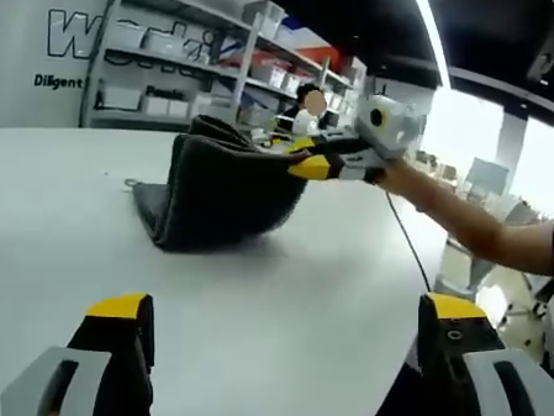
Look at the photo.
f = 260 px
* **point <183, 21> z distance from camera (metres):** 2.41
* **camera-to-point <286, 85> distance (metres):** 3.35
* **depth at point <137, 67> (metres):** 2.30
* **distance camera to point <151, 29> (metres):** 2.19
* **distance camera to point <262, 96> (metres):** 3.78
